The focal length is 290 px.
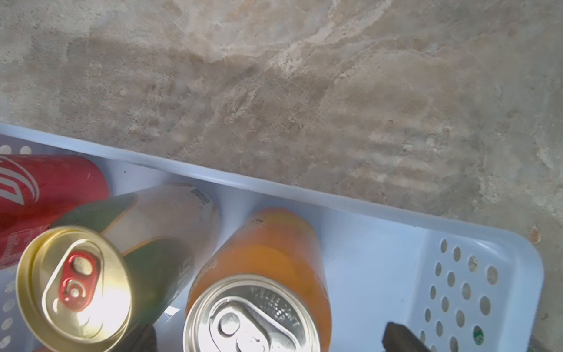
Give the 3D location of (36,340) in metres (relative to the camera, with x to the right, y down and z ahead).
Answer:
(-0.223, 0.139, 0.258)

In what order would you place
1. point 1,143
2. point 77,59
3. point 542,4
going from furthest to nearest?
1. point 77,59
2. point 542,4
3. point 1,143

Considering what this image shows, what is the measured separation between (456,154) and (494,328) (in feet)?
0.359

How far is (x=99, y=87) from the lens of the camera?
237 millimetres

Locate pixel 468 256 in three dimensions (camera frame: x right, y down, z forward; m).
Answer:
(0.105, 0.042, 0.170)

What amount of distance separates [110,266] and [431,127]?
0.213 metres

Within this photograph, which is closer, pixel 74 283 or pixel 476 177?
pixel 74 283

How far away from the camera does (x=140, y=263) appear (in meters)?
0.126

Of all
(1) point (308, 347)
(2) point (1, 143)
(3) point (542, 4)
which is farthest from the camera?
(3) point (542, 4)

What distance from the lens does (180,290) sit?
159 millimetres

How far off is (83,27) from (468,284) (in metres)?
0.327

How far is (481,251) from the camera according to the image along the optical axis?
0.160m

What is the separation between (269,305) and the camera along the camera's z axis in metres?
0.115

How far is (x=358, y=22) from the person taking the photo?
0.214 meters

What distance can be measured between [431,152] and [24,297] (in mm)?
248

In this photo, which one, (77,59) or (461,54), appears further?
(77,59)

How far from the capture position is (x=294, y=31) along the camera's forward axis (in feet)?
0.719

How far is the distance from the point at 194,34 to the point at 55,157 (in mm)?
133

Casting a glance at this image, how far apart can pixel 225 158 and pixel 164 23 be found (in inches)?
4.43

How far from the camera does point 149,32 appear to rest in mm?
230

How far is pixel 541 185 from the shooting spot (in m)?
0.210

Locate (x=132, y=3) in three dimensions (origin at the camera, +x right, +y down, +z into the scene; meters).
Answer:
(-0.122, -0.131, 0.230)
